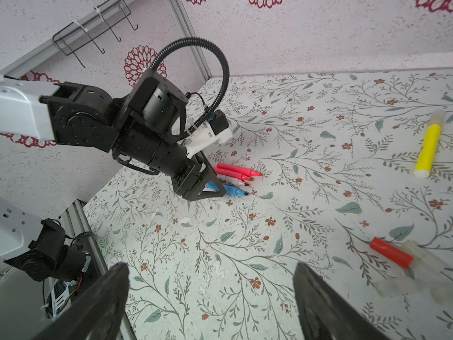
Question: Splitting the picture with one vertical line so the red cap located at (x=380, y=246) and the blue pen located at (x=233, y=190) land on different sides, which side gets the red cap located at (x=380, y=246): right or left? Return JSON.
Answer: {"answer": "right"}

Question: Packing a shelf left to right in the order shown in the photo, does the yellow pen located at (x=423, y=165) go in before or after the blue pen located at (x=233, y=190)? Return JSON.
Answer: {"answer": "after"}

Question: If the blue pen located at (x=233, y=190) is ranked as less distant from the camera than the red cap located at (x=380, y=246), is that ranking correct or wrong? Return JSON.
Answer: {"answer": "wrong"}

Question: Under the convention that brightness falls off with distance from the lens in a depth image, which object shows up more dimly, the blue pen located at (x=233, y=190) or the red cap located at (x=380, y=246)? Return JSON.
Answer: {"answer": "the blue pen"}

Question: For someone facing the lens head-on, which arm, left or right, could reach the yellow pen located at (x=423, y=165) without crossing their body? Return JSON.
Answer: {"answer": "left"}

